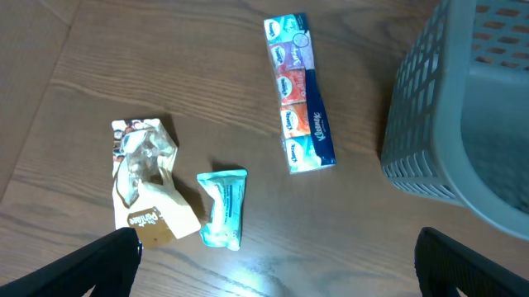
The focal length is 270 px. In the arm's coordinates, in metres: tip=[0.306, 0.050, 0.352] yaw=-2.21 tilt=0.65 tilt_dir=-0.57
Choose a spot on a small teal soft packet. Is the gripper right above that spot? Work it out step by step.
Small teal soft packet: pixel (223, 184)
Going straight down, the gripper lands at: (277, 210)
Offset right in the image: about -0.083 m
Offset up in the image: about 0.042 m
Image right, in the arm's axes = (cos(yaw), sin(yaw)) = (cos(-2.21), sin(-2.21)) = (-0.597, -0.803)
Image up, in the arm's axes = (-sin(yaw), cos(yaw)) = (0.803, -0.597)
Move = offset right * image right + offset up * image up = -0.083 * (-0.597, -0.803) + 0.042 * (0.803, -0.597) = (0.083, 0.042) m
Goal = tip + move = (0.306, 0.050) + (0.083, 0.042) = (0.389, 0.092) m
Distance to move = sqrt(0.083^2 + 0.042^2) = 0.093 m
Lined up (within 0.02 m)? 0.093 >= 0.02, so no
